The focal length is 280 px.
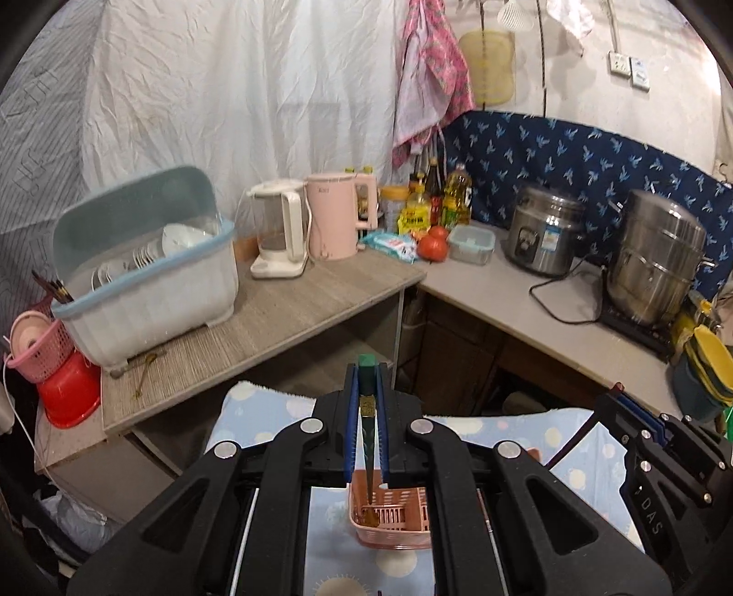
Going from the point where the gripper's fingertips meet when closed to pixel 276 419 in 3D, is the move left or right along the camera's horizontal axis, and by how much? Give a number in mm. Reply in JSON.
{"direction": "left", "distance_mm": 142}

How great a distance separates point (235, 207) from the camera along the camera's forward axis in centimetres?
70.2

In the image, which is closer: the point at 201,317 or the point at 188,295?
the point at 188,295

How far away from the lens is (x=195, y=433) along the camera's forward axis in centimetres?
62.8

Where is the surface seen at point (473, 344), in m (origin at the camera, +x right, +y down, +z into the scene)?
(0.327, 0.146, 0.824)

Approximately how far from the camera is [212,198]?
0.50 meters

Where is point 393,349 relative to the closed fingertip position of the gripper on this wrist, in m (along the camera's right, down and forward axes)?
(0.085, 0.132, 0.777)

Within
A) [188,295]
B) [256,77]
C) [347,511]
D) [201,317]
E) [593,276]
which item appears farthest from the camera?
[593,276]

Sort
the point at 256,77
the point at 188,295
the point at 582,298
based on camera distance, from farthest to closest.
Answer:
the point at 582,298 > the point at 256,77 > the point at 188,295

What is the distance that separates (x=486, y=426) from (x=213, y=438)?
0.42 meters

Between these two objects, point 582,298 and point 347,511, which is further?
point 582,298

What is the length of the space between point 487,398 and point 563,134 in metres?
1.01

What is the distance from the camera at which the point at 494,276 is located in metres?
0.77

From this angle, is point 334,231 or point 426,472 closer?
point 426,472

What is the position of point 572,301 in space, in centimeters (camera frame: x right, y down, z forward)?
(59.3, 1.0, 66.1)

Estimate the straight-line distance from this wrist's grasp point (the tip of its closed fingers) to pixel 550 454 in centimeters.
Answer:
40.0

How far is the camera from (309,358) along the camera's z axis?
3.061 ft

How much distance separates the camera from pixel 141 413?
1.066 ft

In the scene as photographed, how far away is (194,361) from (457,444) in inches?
20.05

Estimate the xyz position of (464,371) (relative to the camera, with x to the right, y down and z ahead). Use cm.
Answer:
(33.1, 24.8, 89.7)

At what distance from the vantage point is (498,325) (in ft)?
1.96

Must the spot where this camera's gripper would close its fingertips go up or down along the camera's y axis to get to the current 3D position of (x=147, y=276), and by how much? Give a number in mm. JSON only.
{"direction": "up", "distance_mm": 69}

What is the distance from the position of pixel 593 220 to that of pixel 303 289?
1.05 metres

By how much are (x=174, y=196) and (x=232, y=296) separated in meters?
0.27

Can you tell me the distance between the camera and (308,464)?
0.210ft

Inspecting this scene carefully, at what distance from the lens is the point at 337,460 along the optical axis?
66 mm

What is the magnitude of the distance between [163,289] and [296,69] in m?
0.72
